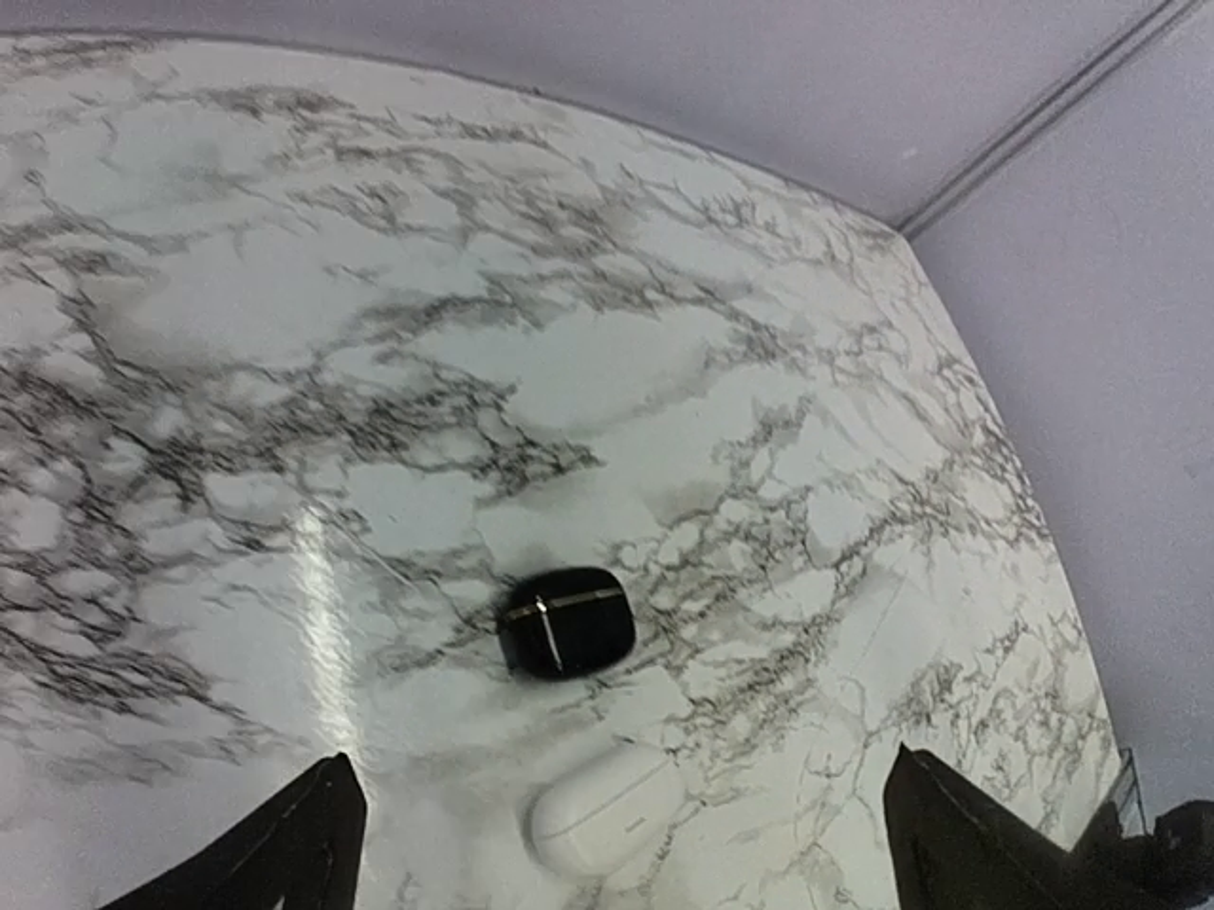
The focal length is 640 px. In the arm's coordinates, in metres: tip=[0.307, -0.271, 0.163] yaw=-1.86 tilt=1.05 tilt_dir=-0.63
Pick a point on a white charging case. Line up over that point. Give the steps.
White charging case: pixel (609, 806)
Going straight down, the gripper lands at: (418, 796)
Gap right in the picture ≈ 0.069 m
Gap up in the picture ≈ 0.000 m
Picture right, in the arm's axes = (cos(yaw), sin(yaw)) = (cos(-1.86), sin(-1.86)) = (-0.285, -0.958)
Picture up, in the arm's axes = (-sin(yaw), cos(yaw)) = (0.958, -0.285)
Move = gap right × picture right + gap up × picture up = 0.069 × (-0.285, -0.958) + 0.000 × (0.958, -0.285) = (-0.020, -0.066) m
Target = tip + move = (0.307, -0.271) + (-0.020, -0.066) = (0.287, -0.337) m
Length of the move = √((-0.020)² + (-0.066)²) = 0.069 m
Lined up already (within 0.02 m)? 0.069 ≥ 0.02, so no
